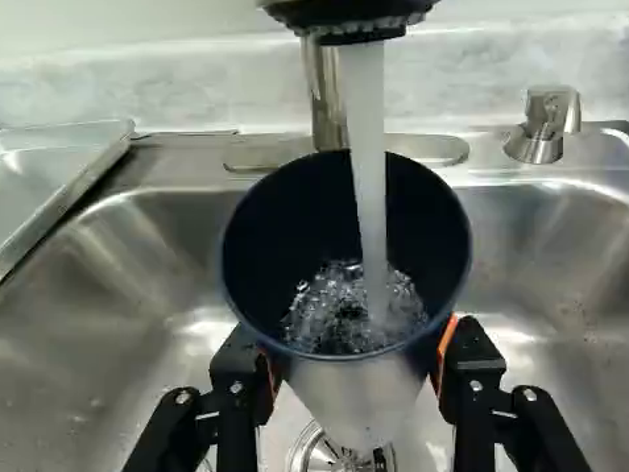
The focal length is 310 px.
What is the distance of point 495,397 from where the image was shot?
111mm

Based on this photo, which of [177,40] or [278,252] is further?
[177,40]

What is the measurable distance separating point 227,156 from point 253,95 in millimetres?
86

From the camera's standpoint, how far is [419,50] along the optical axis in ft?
1.080

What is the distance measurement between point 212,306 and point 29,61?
0.373 metres

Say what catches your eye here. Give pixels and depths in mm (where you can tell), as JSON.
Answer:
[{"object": "metal tray", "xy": [38, 191], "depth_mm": 389}, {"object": "soap pump", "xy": [545, 124], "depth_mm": 268}, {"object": "cup", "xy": [361, 384]}]

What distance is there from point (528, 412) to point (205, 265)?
1.258ft

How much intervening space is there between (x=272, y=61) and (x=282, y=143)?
0.297 feet

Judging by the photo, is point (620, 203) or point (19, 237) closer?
point (620, 203)

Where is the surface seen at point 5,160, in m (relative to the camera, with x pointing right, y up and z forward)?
(-0.400, 0.098, 0.459)

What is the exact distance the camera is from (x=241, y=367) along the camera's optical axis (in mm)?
124

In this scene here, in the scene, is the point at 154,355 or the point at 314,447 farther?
the point at 154,355

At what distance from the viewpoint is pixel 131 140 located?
43.1 cm

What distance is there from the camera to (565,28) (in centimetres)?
29.1

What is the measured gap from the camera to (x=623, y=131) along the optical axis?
298mm

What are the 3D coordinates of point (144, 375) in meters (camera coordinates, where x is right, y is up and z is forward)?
(-0.203, -0.169, 0.400)

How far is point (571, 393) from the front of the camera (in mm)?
295

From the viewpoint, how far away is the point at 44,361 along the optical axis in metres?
0.317
